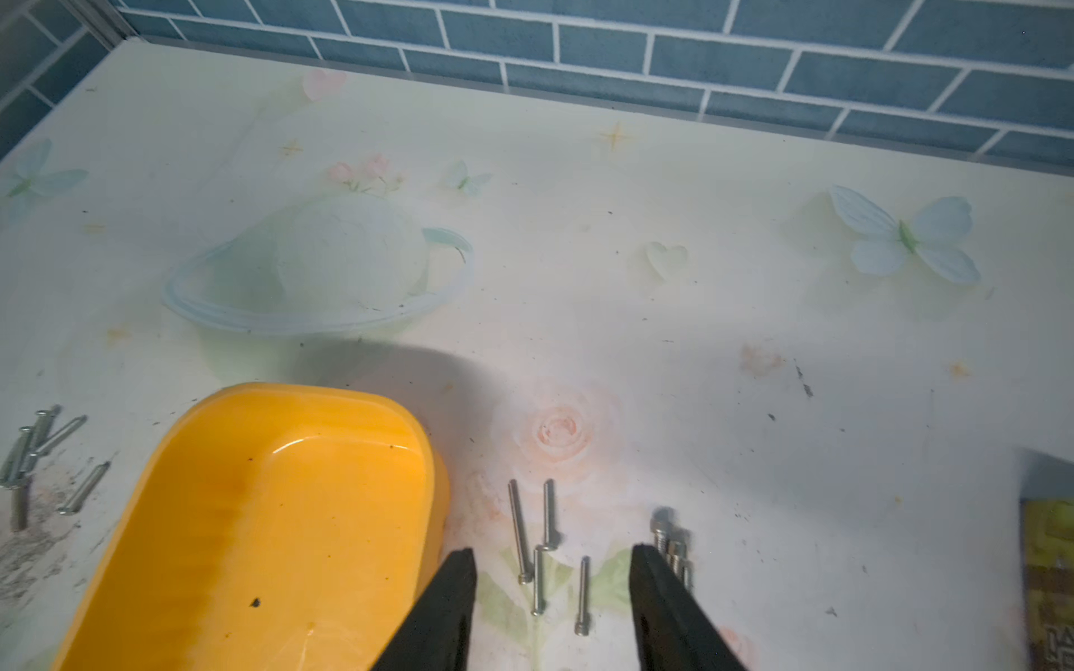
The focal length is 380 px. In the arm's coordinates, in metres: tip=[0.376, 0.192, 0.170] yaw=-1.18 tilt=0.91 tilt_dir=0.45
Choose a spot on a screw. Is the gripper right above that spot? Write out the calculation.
Screw: pixel (583, 569)
Spot straight below the gripper: (563, 548)
Error right in the image ≈ 0.012 m
Error up in the image ≈ -0.010 m
Image right, in the arm's axes = (cos(yaw), sin(yaw)) = (cos(-1.18), sin(-1.18)) = (0.381, -0.925)
Image up, in the arm's axes = (-sin(yaw), cos(yaw)) = (0.925, 0.381)
Move = error right * image right + error up * image up = 0.012 * (0.381, -0.925) + (-0.010) * (0.925, 0.381) = (-0.005, -0.015) m
New position = tip + move = (0.376, 0.192) + (-0.005, -0.015) = (0.371, 0.177) m
Length of the move = sqrt((-0.005)^2 + (-0.015)^2) = 0.016 m
Lined up (within 0.02 m)? 0.016 < 0.02, so yes
